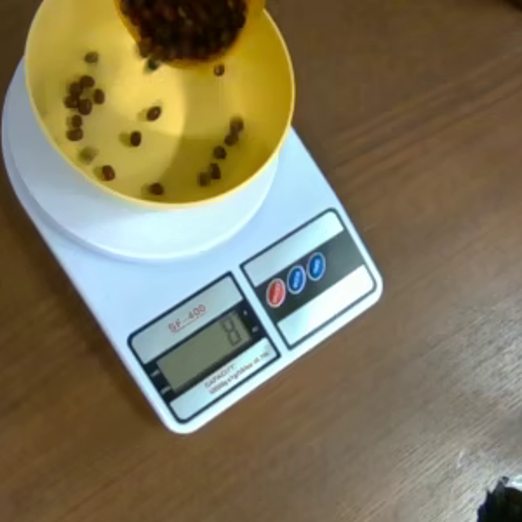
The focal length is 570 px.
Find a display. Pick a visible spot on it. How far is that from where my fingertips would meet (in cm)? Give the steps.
Where the fingertips would meet: pixel (220, 514), depth ~ 9.5 cm
Display: pixel (221, 336), depth ~ 31.0 cm
Forward = object depth - fingertip depth = 31.0 - 9.5 = 21.5 cm
Right of the fingertips ~ -0.1 cm
Down from the fingertips ~ -2.1 cm
Total distance = sqrt(forward**2 + right**2 + down**2) = sqrt(21.5**2 + (-0.1)**2 + (-2.1)**2) = 21.6 cm
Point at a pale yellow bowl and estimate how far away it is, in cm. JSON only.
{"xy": [202, 98], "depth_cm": 29.6}
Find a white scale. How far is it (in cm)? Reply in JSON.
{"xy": [221, 284], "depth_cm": 30.9}
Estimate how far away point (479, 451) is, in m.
0.355
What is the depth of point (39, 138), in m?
0.278
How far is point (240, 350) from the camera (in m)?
0.312
